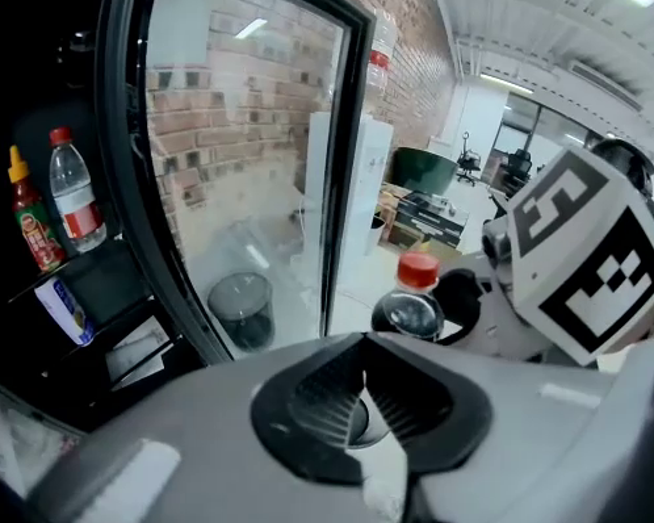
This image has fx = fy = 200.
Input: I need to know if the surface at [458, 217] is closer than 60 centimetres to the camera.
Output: nope
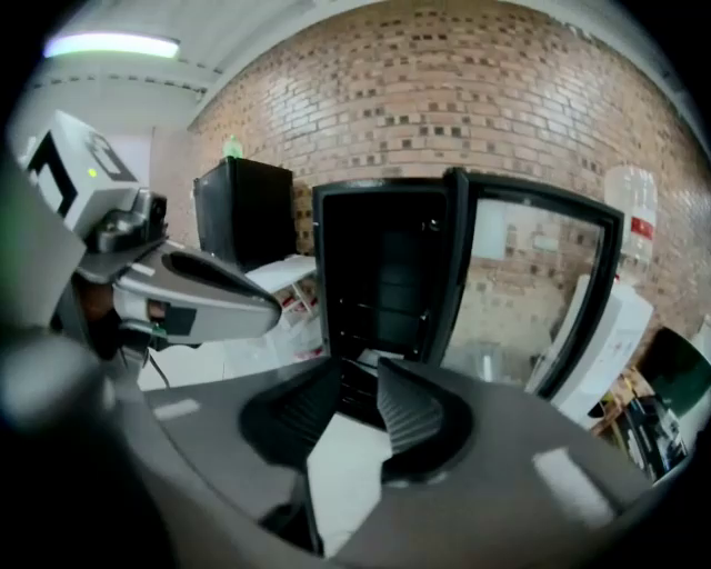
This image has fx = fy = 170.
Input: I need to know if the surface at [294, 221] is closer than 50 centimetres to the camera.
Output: nope
